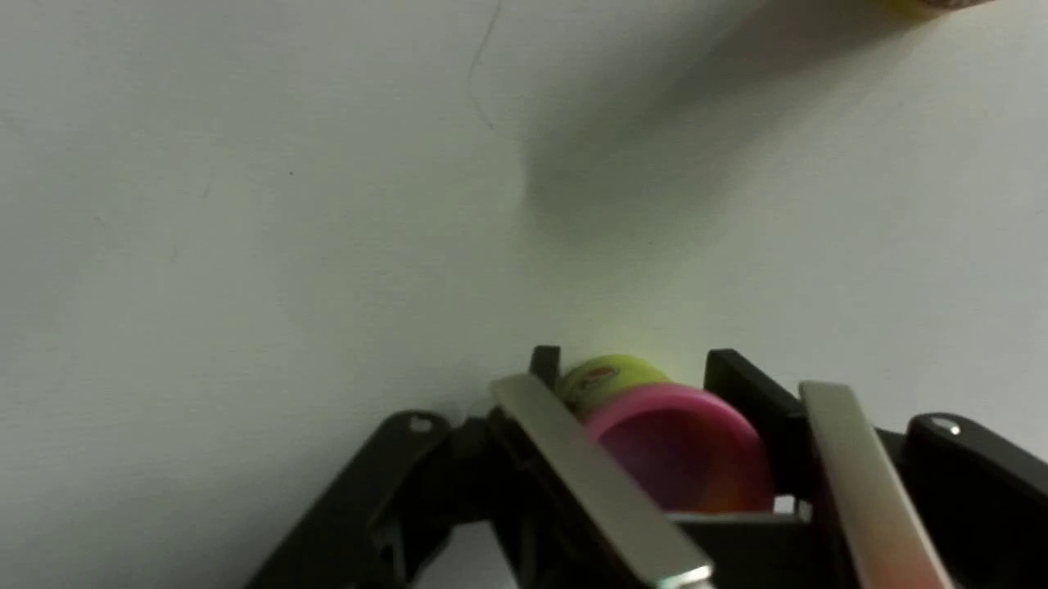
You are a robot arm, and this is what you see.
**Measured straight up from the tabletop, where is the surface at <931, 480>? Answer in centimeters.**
7.7

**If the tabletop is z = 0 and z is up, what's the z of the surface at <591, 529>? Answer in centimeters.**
9.9

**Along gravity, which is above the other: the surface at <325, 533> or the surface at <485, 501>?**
surface at <325, 533>

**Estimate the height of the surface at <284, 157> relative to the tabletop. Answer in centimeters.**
0.0

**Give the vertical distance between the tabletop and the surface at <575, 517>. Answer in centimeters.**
9.5

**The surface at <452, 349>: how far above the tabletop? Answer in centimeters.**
0.0

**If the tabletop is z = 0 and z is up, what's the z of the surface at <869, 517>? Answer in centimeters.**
10.1

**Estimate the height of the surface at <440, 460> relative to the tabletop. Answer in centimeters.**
7.0

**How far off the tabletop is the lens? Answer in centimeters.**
17.4

